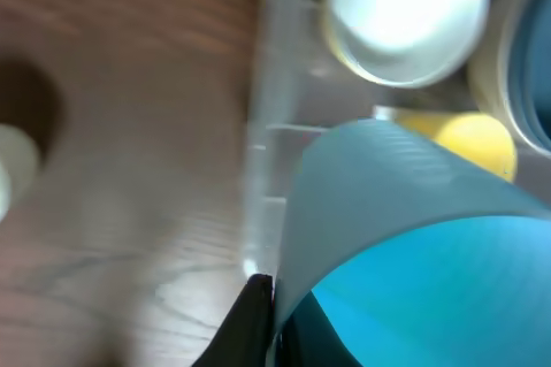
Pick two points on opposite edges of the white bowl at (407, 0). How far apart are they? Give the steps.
Physical size ≈ 11.8 cm
Edges: (322, 20), (484, 20)
Apparent size = 484 - 322 = 162 px
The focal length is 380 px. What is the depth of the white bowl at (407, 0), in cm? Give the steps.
Distance from the camera = focal length * physical size / apparent size = 380 * 11.8 / 162 = 27.7 cm
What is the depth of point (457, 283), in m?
0.13
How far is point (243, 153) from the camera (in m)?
0.33
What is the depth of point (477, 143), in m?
0.28
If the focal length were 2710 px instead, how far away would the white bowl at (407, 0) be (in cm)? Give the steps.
Distance from the camera = focal length * physical size / apparent size = 2710 * 11.8 / 162 = 197.4 cm
